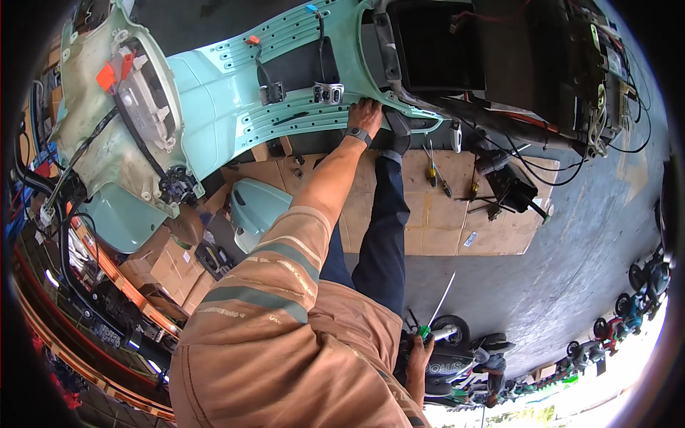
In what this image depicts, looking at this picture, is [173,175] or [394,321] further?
[394,321]

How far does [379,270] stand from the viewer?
0.591 metres

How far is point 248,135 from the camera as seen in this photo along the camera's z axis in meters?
0.664

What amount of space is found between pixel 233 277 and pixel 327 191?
207mm

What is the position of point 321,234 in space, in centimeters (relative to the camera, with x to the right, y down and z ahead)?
(-2.7, 2.7, 27.3)

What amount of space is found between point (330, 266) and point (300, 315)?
33.0cm

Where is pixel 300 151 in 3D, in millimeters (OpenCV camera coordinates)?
(-228, -330, 1139)

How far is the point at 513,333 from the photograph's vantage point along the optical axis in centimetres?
208.5

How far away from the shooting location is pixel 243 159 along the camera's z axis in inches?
47.96

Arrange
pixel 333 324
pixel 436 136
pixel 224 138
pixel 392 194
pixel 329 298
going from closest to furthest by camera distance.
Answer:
pixel 333 324, pixel 329 298, pixel 224 138, pixel 392 194, pixel 436 136

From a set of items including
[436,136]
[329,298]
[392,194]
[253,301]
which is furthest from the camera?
[436,136]

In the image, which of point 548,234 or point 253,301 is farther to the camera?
point 548,234

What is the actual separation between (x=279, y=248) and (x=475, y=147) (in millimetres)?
966

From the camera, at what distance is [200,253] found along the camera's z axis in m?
1.966

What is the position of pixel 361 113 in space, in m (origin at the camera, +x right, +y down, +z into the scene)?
(0.042, -0.237, 0.489)

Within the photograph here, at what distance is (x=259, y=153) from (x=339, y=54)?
81.3cm

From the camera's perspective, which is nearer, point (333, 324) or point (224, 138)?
point (333, 324)

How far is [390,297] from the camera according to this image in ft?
1.771

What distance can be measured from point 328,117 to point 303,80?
15.4 cm

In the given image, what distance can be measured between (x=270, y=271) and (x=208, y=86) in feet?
1.845

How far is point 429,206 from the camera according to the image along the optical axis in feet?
3.810

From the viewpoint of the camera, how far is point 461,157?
0.961m

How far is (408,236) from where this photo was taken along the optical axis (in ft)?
4.361
